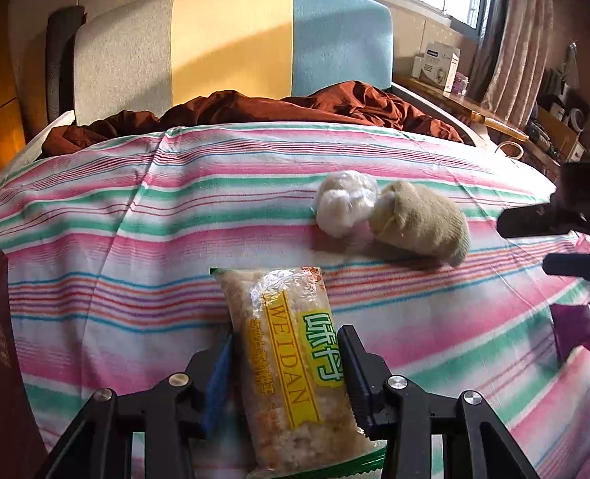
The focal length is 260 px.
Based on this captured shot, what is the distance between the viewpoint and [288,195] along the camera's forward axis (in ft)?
0.678

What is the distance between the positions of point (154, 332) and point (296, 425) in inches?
3.48

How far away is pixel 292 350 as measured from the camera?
0.308 ft

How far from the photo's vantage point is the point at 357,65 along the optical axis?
0.729 meters

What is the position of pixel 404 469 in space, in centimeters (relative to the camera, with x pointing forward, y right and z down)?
(3.8, 2.6, 5.1)

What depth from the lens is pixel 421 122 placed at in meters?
0.553

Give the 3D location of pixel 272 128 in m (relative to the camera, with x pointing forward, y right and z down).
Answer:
(0.310, -0.028, -0.141)

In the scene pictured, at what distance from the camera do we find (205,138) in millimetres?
274

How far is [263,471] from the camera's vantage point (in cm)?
6.6

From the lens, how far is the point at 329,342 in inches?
3.88

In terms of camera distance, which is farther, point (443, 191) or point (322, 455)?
point (443, 191)

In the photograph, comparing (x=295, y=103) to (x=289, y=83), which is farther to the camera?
(x=289, y=83)

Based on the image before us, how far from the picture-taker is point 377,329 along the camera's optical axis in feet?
0.429

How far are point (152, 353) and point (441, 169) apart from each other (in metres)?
0.356

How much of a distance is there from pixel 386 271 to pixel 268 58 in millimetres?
782

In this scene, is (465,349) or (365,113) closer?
(465,349)

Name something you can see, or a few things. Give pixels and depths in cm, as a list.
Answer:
- rolled sock (421, 224): 15.0 cm
- striped sheet (117, 262): 14.3 cm
- snack pack (288, 365): 9.0 cm

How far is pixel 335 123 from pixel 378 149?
86mm
